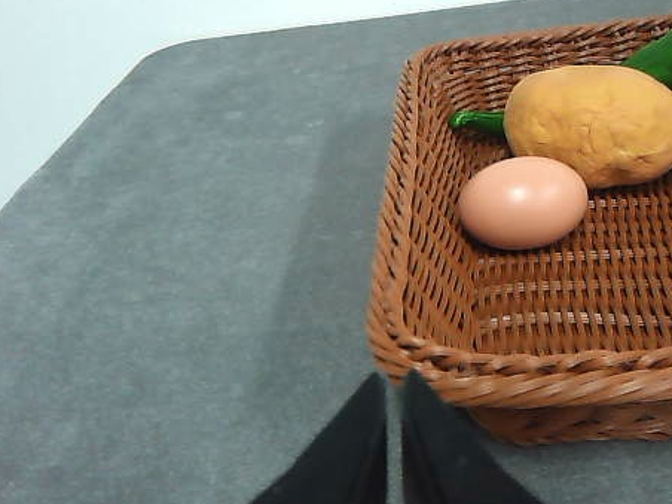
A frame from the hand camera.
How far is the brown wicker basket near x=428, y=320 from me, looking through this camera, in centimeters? Around 24.8 centimeters.
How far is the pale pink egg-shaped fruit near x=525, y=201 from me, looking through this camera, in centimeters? Around 29.4 centimeters.
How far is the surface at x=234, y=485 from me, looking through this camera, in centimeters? Around 25.6 centimeters.
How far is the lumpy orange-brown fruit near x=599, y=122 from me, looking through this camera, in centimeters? Around 31.0 centimeters.
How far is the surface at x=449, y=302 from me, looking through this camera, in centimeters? Around 27.3 centimeters.
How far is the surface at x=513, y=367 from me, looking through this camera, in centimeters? Around 19.1 centimeters.
